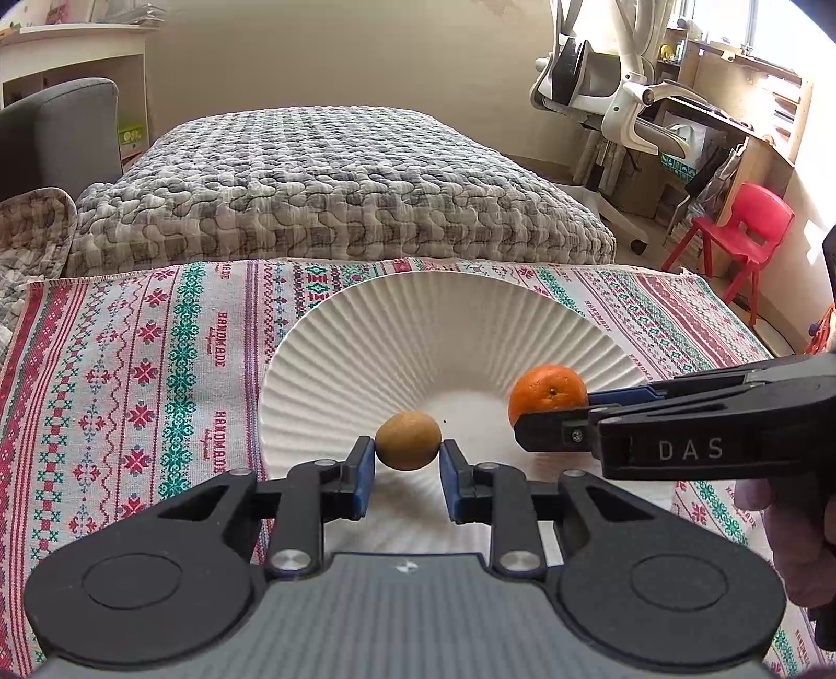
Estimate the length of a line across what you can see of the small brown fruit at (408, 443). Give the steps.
Physical size ≈ 2.4 cm
Endpoints: (408, 411), (408, 470)
Apparent size = 470 - 411 = 59 px
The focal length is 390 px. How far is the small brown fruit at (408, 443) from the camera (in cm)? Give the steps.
Depth = focal length × physical size / apparent size = 390 × 2.4 / 59 = 15.9 cm
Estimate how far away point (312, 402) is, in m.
0.179
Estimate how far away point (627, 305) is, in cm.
35.5
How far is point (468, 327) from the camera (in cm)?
24.5
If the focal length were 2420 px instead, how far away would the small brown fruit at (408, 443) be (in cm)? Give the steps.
Depth = focal length × physical size / apparent size = 2420 × 2.4 / 59 = 98.4 cm
